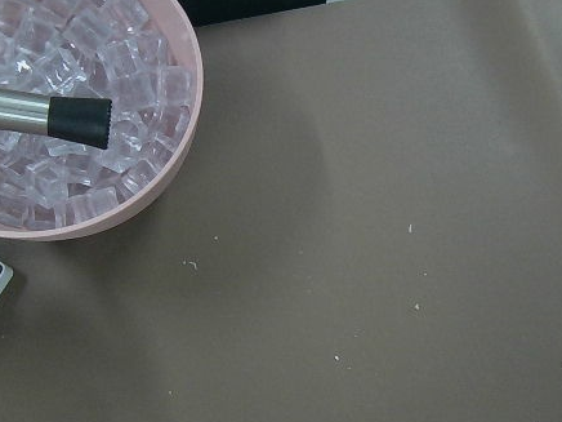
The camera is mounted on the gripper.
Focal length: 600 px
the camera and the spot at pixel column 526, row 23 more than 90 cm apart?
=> nope
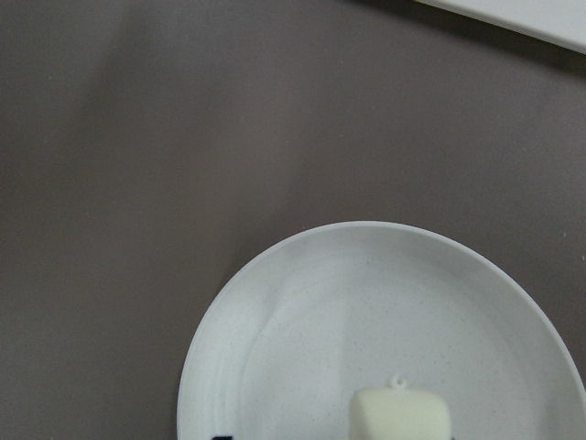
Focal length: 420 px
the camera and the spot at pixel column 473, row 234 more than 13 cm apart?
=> yep
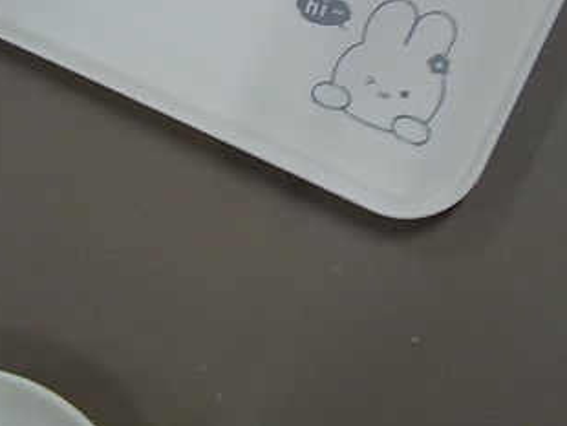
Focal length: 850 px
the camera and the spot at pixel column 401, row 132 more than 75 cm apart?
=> nope
